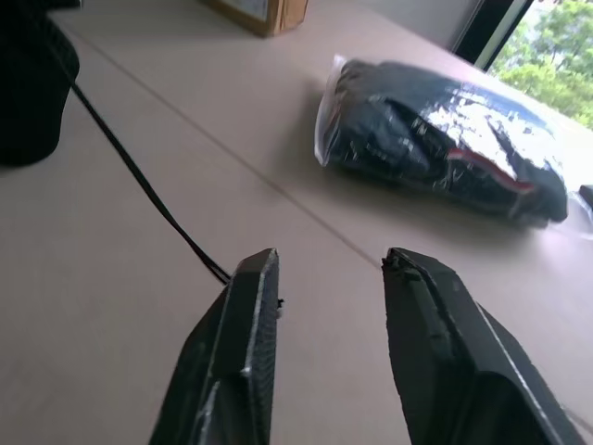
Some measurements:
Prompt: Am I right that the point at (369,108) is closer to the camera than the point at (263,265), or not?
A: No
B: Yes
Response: A: No

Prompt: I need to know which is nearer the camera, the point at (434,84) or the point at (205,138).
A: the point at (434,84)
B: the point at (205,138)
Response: B: the point at (205,138)

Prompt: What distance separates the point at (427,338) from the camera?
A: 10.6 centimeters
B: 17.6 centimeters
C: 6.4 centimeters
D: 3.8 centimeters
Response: C: 6.4 centimeters

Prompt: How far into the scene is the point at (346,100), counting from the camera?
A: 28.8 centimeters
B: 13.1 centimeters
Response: A: 28.8 centimeters

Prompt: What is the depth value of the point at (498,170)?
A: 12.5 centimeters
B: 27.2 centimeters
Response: B: 27.2 centimeters

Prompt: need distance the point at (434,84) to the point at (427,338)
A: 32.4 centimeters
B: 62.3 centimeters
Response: A: 32.4 centimeters

